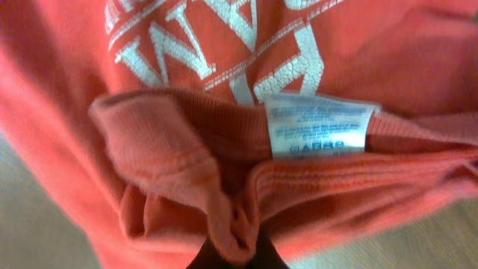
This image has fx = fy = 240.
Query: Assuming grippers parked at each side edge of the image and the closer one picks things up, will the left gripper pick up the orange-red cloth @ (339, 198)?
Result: no
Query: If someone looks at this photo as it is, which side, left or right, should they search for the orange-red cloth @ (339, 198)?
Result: right
